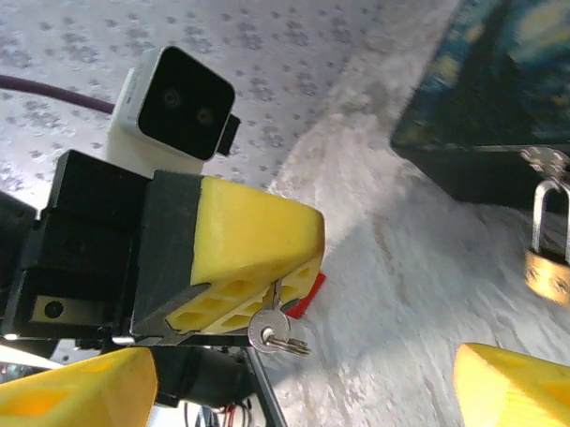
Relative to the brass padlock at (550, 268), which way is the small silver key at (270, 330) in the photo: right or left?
left

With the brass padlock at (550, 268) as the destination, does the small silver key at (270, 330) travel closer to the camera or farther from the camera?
farther

